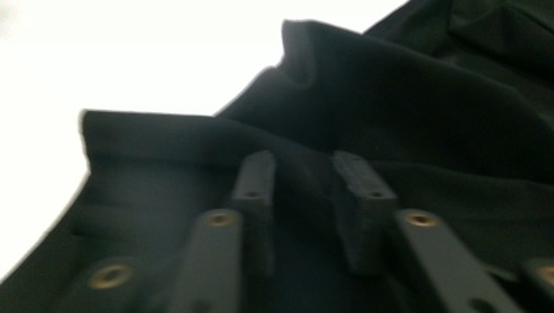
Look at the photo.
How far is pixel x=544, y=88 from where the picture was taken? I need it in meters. Its depth is about 0.158m.
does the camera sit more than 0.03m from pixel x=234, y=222 yes
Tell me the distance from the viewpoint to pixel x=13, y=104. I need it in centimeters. Maybe 15.7cm.
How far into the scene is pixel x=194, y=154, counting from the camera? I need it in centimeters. 12.6cm or so.
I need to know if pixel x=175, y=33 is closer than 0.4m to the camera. yes
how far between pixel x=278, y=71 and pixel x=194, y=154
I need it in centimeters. Around 7.0cm, point to point.
